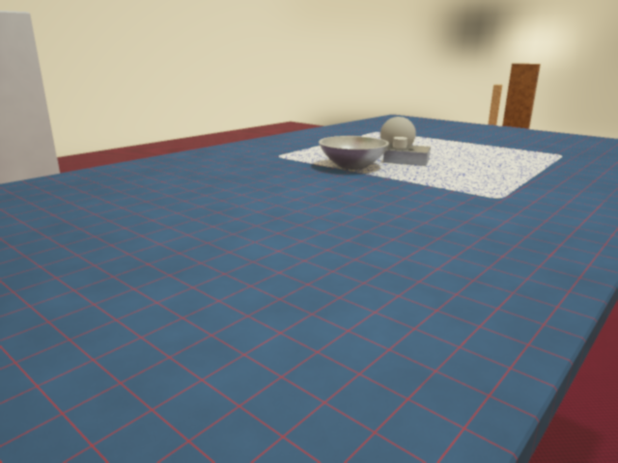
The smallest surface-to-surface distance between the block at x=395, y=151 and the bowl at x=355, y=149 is 1.0 centimeters.
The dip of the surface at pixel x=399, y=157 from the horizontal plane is 90°.
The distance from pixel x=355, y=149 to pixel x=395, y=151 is 10.9 centimeters.
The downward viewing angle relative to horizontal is 21°.
